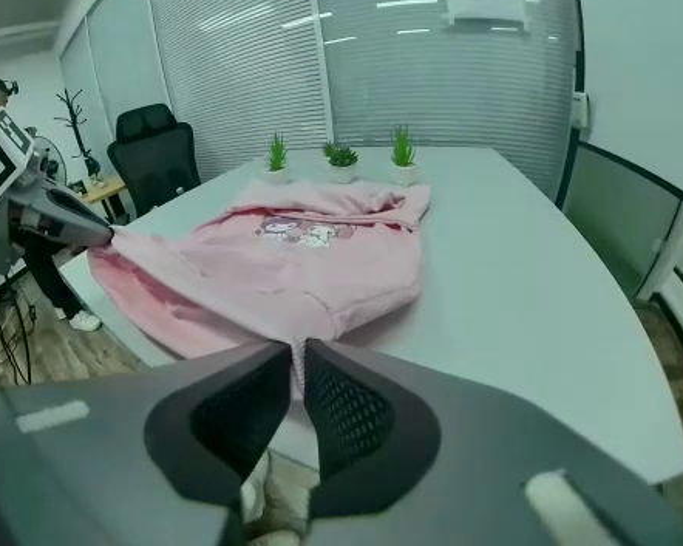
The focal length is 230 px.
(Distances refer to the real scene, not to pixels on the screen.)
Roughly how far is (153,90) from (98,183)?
30.84 inches

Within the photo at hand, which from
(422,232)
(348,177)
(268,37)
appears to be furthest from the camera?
(268,37)

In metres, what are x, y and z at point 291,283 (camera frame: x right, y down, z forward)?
(-0.059, 0.014, 0.273)

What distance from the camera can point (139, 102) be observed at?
3.487 feet

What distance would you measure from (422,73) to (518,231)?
803 millimetres

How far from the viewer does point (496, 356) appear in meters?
0.200

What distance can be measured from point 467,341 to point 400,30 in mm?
1069

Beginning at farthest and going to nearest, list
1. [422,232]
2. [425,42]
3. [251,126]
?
[251,126]
[425,42]
[422,232]

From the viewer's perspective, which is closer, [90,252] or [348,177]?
[90,252]

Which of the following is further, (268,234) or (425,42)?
(425,42)

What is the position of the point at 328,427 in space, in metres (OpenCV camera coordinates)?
(-0.004, 0.069, 0.098)

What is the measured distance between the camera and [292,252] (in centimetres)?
33.3

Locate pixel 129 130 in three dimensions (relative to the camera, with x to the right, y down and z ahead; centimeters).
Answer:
(-113.5, -73.1, 78.8)

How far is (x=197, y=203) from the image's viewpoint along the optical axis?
0.545m

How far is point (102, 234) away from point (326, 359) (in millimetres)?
283

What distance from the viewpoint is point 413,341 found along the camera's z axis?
0.222 metres

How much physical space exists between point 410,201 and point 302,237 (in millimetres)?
204

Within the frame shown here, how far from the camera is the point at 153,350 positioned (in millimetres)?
204

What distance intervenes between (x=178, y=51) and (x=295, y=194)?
144.5 centimetres

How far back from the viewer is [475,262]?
298mm

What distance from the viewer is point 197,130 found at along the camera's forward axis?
1.120 m

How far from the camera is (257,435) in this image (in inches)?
3.51

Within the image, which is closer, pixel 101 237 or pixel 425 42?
pixel 101 237
